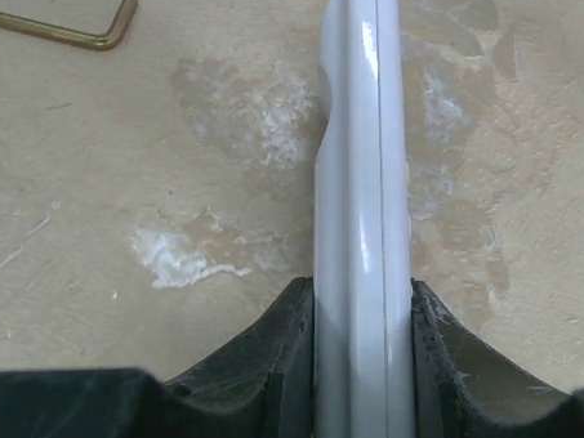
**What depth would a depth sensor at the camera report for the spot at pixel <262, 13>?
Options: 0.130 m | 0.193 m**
0.193 m

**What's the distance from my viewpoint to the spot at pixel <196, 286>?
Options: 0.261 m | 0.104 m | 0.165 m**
0.165 m

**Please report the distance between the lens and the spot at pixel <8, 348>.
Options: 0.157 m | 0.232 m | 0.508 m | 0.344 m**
0.157 m

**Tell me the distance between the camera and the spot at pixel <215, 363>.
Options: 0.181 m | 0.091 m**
0.091 m

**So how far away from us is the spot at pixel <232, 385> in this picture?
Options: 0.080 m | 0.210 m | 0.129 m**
0.080 m

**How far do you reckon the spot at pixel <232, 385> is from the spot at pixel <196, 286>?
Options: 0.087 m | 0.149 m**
0.087 m

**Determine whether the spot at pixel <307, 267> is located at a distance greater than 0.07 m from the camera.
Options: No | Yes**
Yes

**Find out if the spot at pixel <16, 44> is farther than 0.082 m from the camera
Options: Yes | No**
Yes

